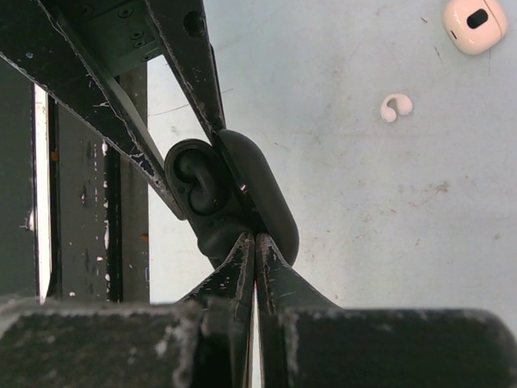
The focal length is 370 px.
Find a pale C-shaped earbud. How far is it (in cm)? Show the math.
Pixel: (403, 104)
Opposite edges: (380, 113), (409, 99)
Size in pixels = sqrt((409 - 380)^2 + (113 - 99)^2) = 32 px
True size: about 2.7 cm
Depth = focal length * true size / size in pixels = 370 * 2.7 / 32 = 31.2 cm
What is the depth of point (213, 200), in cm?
15.0
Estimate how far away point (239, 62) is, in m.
0.323
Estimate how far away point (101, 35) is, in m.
0.145
